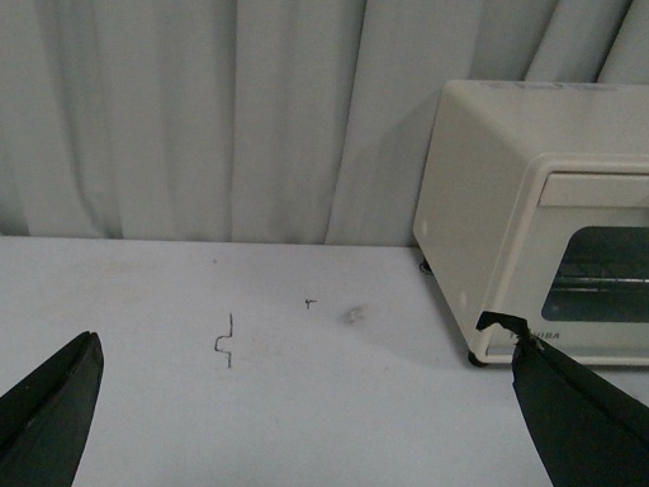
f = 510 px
(1) Determine the axial distance between the fingertips and the oven at <538, 236>. No need to be exact. Use a full sentence.
Solution: Only counting the approach direction, the oven at <538, 236> is forward of the fingertip plane by 218 mm.
(2) what sideways move puts the gripper in line with the oven at <538, 236>? No need to be exact. Use a full sentence.
Solution: Measured left/right from the fingertips, the oven at <538, 236> sits 187 mm to the right.
